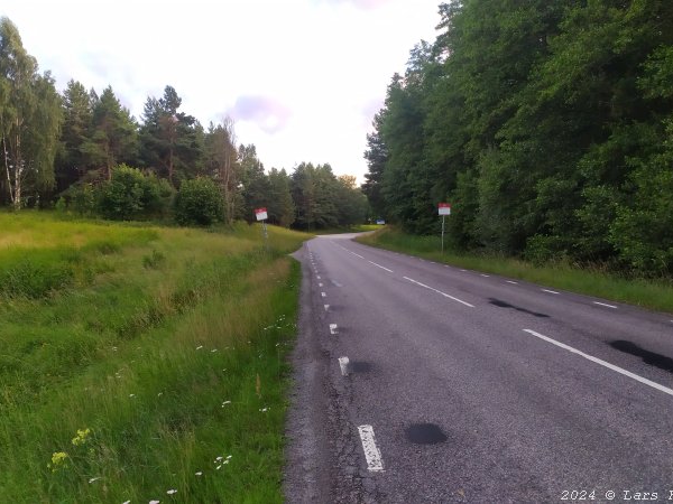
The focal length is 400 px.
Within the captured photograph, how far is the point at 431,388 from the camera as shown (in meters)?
5.01

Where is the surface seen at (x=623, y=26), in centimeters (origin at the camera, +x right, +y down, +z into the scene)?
(902, -718, 1356)

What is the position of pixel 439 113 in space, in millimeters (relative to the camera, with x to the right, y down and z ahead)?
(7189, -9883, 29320)

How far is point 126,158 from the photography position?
2111 inches

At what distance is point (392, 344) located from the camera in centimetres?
703

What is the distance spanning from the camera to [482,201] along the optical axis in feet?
70.7

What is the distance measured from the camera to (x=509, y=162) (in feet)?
60.4

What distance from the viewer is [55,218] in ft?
124

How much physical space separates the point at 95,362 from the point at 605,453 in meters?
7.65

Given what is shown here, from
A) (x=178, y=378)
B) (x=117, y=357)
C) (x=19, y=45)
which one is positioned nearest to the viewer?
(x=178, y=378)

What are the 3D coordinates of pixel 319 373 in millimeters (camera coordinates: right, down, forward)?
(-267, 1724, 5670)

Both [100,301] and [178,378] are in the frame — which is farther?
[100,301]

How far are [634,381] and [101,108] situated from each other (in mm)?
63601

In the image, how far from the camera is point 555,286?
13.9 m

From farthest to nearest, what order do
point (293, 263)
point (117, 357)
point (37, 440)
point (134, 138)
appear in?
point (134, 138) → point (293, 263) → point (117, 357) → point (37, 440)

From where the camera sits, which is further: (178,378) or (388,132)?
(388,132)

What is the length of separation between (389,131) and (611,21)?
27.1m

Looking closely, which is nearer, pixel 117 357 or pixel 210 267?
pixel 117 357

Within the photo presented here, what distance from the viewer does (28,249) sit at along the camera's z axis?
15.9 meters

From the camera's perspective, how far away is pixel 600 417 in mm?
4187

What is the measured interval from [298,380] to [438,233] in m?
32.3

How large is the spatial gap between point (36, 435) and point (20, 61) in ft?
164

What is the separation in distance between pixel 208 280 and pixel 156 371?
839 cm
